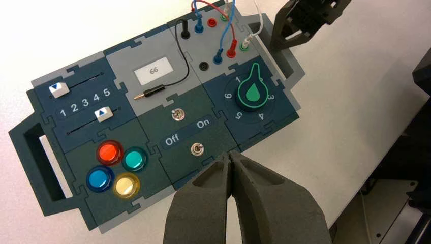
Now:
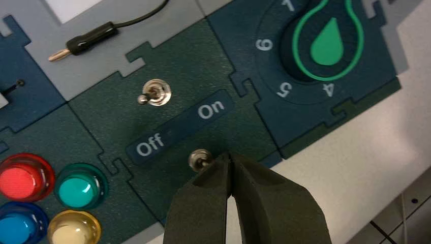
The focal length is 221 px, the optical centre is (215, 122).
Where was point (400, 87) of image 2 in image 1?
[298, 117]
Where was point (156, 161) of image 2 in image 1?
[174, 148]
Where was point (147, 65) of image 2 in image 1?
[175, 103]
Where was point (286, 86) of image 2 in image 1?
[239, 114]
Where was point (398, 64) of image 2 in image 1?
[295, 106]
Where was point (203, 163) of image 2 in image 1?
[198, 150]
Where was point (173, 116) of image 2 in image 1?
[185, 126]
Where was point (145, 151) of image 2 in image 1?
[169, 142]
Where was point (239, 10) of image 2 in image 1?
[216, 81]
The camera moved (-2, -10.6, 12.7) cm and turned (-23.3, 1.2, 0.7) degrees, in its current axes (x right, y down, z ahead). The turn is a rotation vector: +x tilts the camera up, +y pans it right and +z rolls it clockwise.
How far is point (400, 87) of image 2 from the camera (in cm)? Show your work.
Same point in image 1: (298, 117)
Lens distortion: small
Corrected for the turn = (298, 117) rotated by (23.3, -1.2, -0.7) degrees = (300, 20)
Disparity in x = 300 - 400 = -100 px
Pixels from centre = 300 - 215 = 85 px
Depth = (focal length * move right - pixels from centre * move ahead) / disparity = (221 * (-2) - 85 * 12.7) / (-100) = (-442 - 1079.5) / (-100) = -1521.5 / (-100) = 15.2 cm
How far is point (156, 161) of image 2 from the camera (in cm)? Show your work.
Same point in image 1: (174, 148)
Lens distortion: small
Corrected for the turn = (174, 148) rotated by (23.3, -1.2, -0.7) degrees = (167, 57)
Disparity in y = 57 - 161 = -104 px
Pixels from centre = 57 - 122 = -65 px
Depth = (focal length * move down - pixels from centre * move ahead) / disparity = (221 * (-10.6) - (-65) * 12.7) / (-104) = (-2342.6 - (-825.5)) / (-104) = -1517.1 / (-104) = 14.6 cm
